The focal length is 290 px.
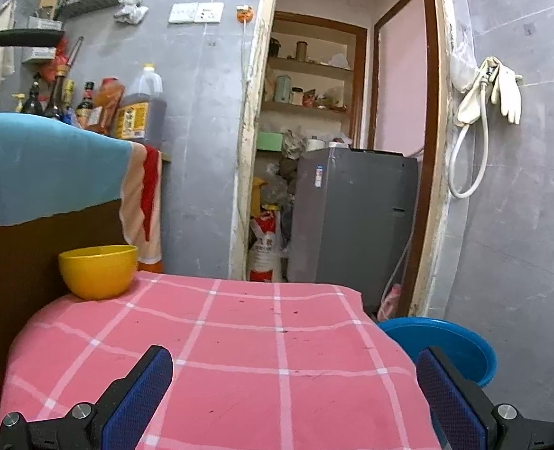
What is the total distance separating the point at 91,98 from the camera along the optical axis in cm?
71.2

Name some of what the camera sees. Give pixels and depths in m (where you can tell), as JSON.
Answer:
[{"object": "teal cloth", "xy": [5, 168]}, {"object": "yellow bowl", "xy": [97, 270], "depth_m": 0.342}, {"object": "pink checked cloth", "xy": [237, 372], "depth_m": 0.257}]

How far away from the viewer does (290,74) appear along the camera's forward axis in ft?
6.852

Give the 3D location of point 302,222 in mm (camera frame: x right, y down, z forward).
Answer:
(138, -16, 1557)

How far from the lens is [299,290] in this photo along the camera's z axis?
1.639 ft

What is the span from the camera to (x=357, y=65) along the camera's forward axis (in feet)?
6.565

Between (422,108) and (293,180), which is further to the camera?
(293,180)

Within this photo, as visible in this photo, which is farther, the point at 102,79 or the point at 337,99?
the point at 337,99

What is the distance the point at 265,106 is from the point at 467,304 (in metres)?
1.861

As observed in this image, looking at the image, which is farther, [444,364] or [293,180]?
[293,180]

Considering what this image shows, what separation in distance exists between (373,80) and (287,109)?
69.4cm

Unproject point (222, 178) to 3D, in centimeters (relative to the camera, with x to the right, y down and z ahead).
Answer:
(-16.2, -14.2, 85.6)

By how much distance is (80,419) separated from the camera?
55mm

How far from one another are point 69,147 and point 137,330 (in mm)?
247

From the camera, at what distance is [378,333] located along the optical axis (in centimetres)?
33.8

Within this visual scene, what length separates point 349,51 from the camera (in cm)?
208.2

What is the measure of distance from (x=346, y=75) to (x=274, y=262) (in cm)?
158.6

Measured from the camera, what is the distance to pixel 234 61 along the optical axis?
79.9 centimetres
